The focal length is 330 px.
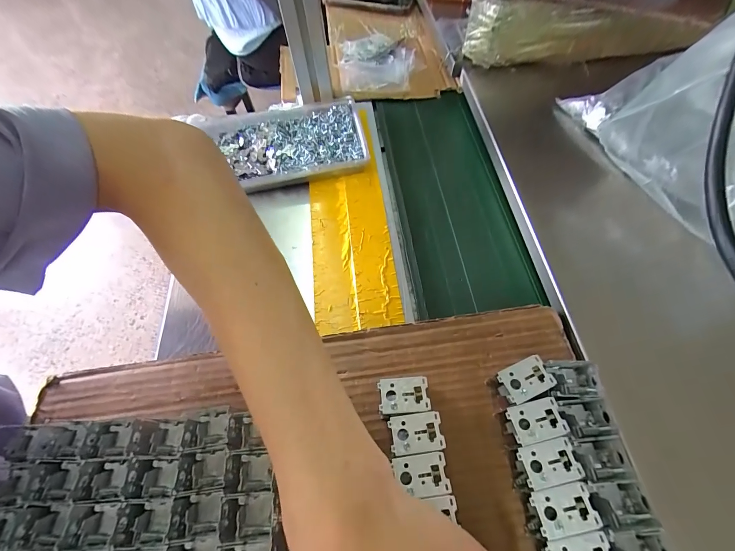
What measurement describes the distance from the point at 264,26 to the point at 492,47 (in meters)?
0.69

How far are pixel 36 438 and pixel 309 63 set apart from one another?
447 mm

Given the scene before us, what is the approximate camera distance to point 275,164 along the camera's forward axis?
378 mm

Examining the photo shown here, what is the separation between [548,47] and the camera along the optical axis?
38.2 cm

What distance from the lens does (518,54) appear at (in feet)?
1.29

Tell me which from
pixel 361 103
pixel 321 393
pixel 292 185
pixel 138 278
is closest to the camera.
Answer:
pixel 321 393

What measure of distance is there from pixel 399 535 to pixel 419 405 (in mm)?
74

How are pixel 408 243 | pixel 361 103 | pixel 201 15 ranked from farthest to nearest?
1. pixel 201 15
2. pixel 361 103
3. pixel 408 243

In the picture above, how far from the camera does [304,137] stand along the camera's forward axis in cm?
39.7

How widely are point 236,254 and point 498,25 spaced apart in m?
0.38

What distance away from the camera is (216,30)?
877mm

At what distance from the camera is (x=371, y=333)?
26.9 cm

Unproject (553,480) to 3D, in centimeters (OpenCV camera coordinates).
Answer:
(10.7, 11.8, 19.0)

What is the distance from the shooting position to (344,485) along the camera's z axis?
15.8 centimetres

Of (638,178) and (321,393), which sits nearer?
(321,393)

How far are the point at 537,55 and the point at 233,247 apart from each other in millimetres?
424

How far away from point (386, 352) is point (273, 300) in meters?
0.10

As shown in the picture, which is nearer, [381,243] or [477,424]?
[477,424]

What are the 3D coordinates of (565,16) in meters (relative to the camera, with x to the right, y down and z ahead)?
(0.211, -0.276, 0.352)

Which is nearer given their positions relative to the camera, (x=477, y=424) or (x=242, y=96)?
(x=477, y=424)

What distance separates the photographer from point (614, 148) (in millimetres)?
279

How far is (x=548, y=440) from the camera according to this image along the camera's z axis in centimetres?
19.9

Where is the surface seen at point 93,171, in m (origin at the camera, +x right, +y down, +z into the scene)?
(-0.154, -0.058, 0.185)
